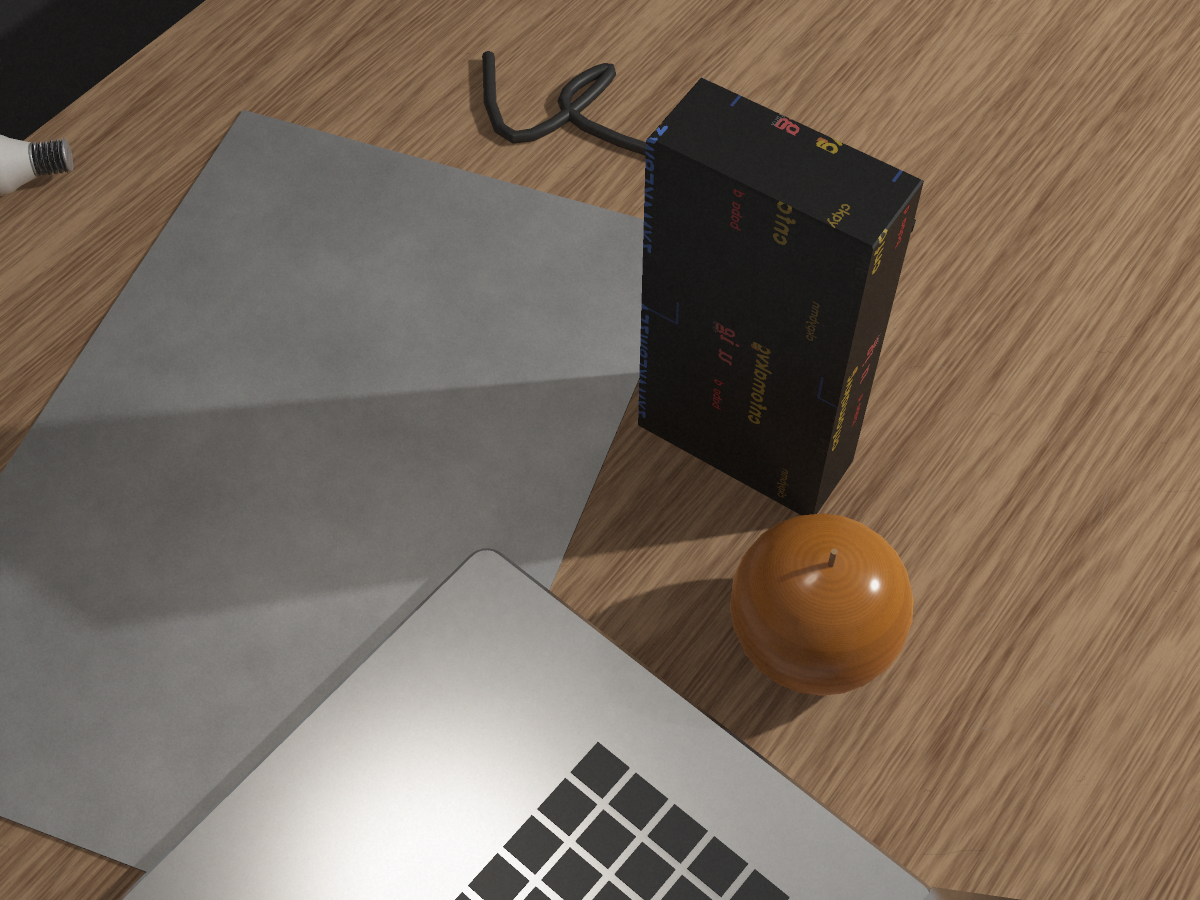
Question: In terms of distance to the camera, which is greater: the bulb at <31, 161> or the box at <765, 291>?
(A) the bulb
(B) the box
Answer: (A)

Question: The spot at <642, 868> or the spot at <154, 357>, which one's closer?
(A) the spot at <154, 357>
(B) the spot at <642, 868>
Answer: (B)

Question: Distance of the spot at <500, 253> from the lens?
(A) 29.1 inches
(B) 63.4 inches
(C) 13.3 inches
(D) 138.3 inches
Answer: (A)

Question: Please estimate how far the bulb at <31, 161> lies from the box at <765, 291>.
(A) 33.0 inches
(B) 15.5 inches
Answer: (B)

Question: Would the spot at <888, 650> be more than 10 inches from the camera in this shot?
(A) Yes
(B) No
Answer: (A)

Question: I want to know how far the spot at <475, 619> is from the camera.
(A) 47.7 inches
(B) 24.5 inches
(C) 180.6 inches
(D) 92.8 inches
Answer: (B)

